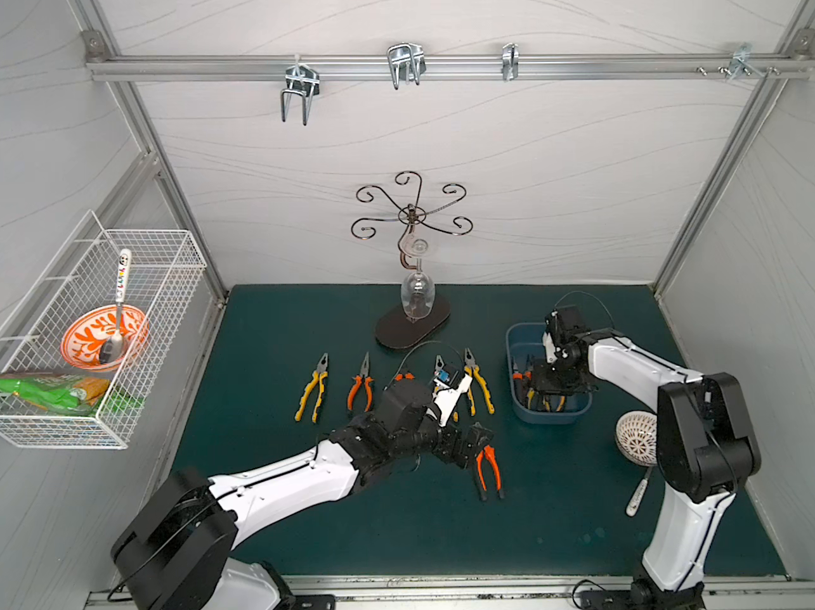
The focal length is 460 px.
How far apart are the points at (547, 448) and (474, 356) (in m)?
0.260
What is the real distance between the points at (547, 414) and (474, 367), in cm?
19.1
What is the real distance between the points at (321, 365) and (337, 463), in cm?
51.5
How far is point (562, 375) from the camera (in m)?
0.843
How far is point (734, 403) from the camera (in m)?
0.541
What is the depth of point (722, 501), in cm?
54.6
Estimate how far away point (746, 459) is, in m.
0.526
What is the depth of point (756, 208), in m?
0.929
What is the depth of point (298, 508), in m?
0.532
